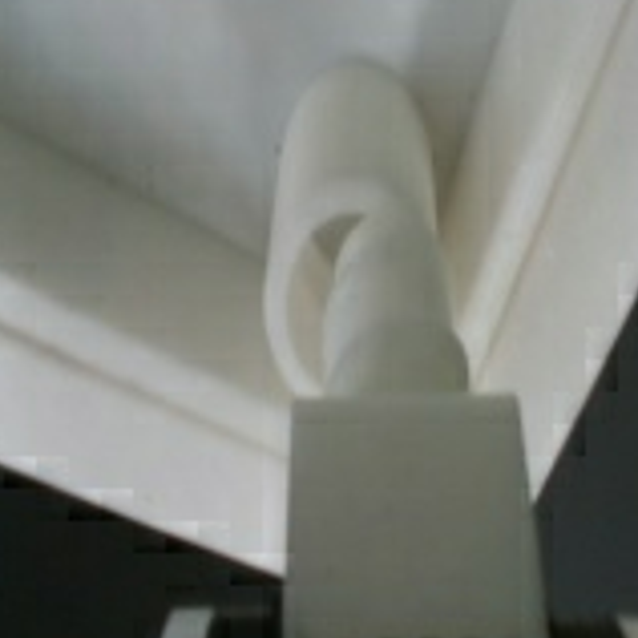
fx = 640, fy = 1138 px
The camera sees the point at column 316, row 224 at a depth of 10.7 centimetres.
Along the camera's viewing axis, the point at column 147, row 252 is 12.9 centimetres out.
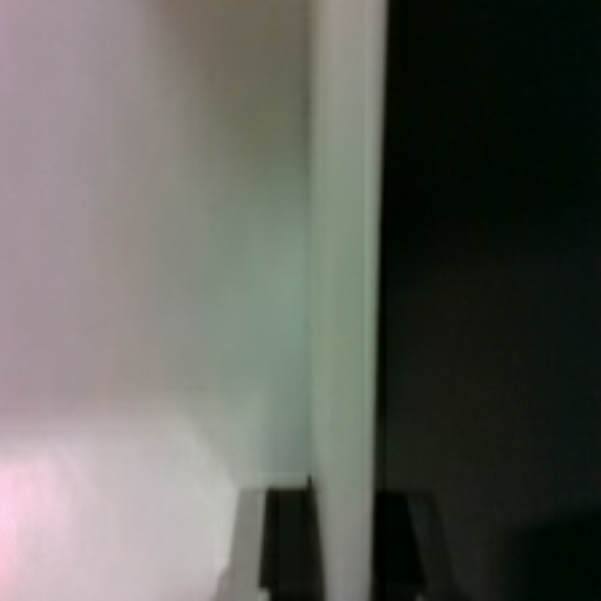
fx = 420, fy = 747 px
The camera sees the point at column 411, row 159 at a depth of 8.9 centimetres.
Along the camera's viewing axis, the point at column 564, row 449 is 10.6 centimetres out.
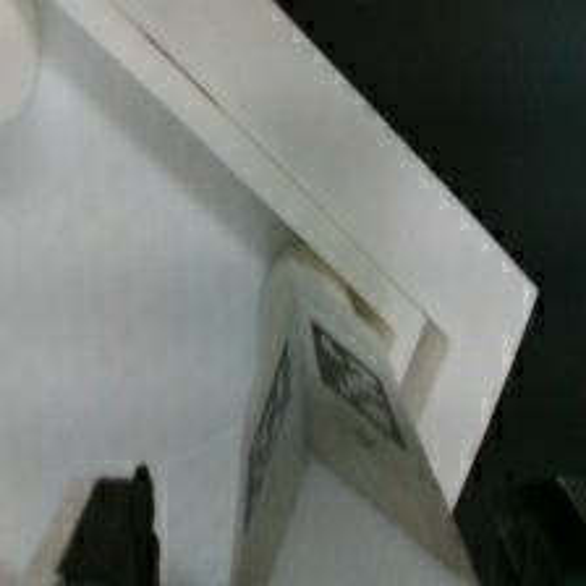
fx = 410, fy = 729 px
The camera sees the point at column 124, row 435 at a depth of 15.0 centimetres.
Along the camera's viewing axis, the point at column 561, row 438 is 16.5 centimetres out.
